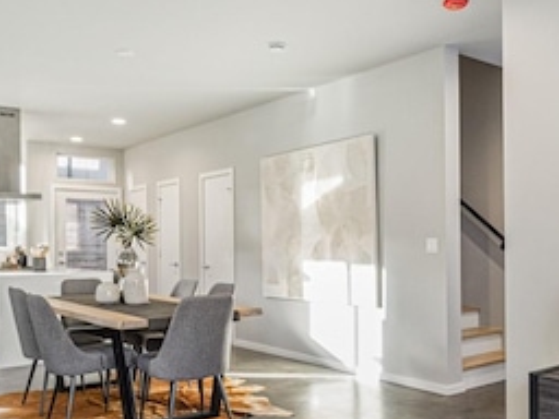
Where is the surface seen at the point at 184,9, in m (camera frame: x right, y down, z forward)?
(-0.59, -1.29, 4.34)

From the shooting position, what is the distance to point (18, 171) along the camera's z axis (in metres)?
7.54

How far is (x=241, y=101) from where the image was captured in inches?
274

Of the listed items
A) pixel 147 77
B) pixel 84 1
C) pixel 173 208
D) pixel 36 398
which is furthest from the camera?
pixel 173 208

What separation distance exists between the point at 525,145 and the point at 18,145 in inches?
237

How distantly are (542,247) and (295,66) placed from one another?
298 centimetres

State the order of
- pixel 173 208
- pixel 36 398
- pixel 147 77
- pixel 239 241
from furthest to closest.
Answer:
pixel 173 208
pixel 239 241
pixel 147 77
pixel 36 398

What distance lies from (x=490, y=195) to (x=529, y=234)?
3.02 meters

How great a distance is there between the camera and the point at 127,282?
16.5 ft

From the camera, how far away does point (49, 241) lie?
938 centimetres

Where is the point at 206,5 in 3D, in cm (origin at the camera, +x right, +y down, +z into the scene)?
(-44, -129, 424)

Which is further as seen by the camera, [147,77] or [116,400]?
[147,77]

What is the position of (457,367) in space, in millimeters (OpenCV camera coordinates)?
(1420, 1259, 4774)

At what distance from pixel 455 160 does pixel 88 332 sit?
319 cm

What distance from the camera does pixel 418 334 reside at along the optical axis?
16.3 ft

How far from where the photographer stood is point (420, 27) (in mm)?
4469

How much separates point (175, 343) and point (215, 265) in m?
3.85

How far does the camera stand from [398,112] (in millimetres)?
5251

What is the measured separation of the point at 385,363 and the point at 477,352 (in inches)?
32.3

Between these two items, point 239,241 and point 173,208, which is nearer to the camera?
point 239,241

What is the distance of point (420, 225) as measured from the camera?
499cm

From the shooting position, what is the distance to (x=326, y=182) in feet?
19.5
